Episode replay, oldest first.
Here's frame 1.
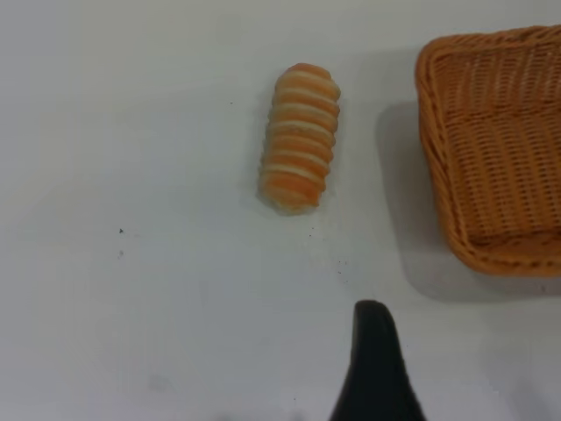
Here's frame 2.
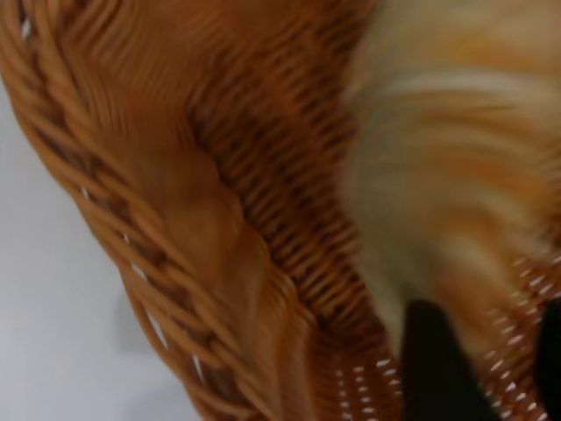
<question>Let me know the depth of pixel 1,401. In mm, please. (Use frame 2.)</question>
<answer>230 mm.</answer>
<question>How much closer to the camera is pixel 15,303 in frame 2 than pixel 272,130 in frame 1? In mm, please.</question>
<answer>260 mm.</answer>
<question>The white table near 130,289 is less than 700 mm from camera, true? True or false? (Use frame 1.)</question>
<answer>True.</answer>
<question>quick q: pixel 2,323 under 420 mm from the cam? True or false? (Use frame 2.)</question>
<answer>True.</answer>
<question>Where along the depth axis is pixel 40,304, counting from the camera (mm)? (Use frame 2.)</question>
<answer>230 mm.</answer>
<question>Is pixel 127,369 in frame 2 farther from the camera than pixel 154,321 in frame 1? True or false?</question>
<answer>False.</answer>
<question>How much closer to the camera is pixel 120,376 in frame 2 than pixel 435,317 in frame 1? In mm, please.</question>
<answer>227 mm.</answer>
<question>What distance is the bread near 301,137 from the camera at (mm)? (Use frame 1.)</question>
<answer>476 mm.</answer>
